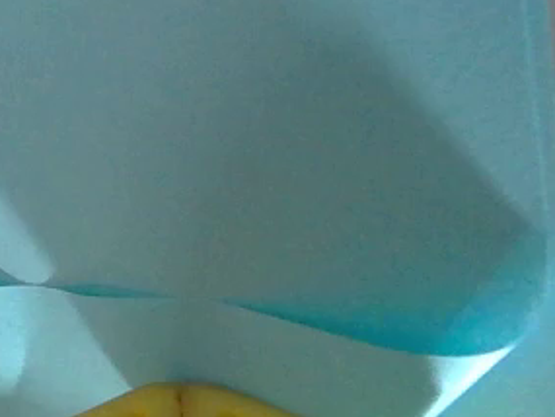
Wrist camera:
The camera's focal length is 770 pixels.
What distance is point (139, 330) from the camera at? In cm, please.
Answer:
9.4 cm
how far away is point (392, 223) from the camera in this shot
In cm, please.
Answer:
7.2 cm
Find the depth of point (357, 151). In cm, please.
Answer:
7.1 cm
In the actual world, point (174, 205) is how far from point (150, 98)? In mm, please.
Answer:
12 mm
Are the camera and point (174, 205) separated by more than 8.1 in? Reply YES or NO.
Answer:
NO
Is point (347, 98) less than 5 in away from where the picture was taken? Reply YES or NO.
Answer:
YES
